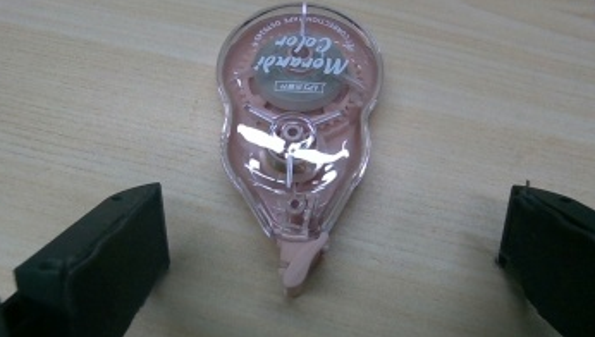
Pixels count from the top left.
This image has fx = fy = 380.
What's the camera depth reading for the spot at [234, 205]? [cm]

Looks like 10.8 centimeters.

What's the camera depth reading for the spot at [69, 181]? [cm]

Looks like 11.2 centimeters.

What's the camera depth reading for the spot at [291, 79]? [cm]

Looks like 11.2 centimeters.

